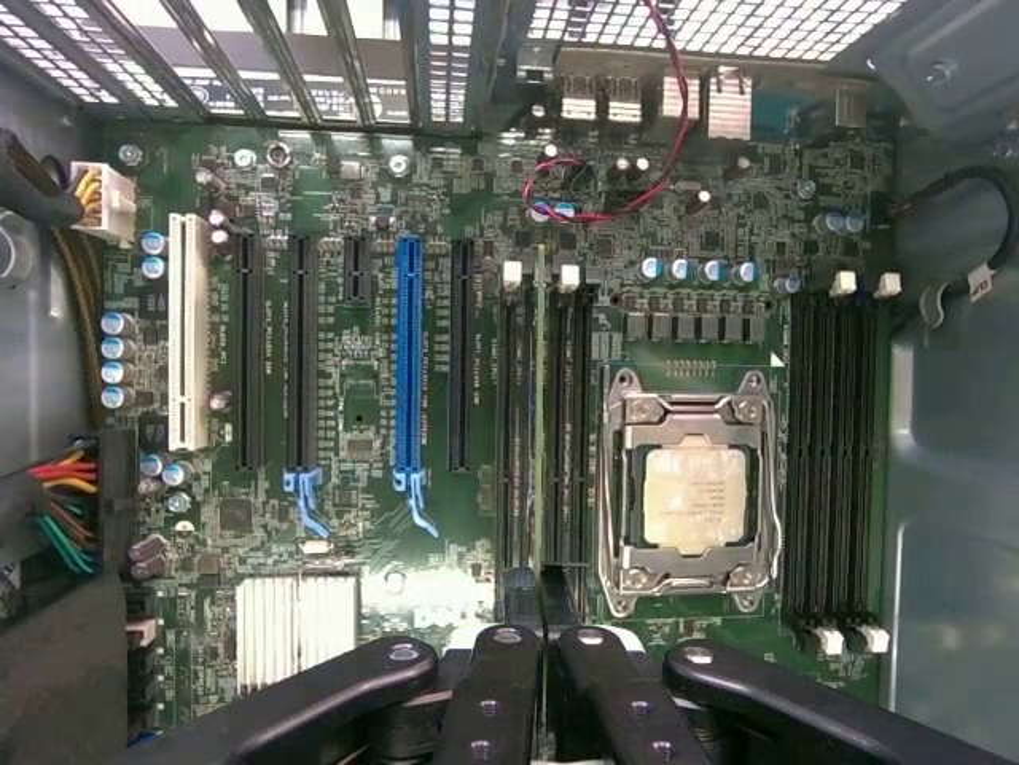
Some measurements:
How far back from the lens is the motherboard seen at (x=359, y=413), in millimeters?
~247 millimeters
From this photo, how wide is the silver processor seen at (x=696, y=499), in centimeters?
~4.4 centimeters
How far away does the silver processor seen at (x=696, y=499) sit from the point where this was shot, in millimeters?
~256 millimeters
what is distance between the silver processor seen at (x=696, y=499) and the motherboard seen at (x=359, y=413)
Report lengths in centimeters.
~14.1 centimeters
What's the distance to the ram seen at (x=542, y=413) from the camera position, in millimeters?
~245 millimeters
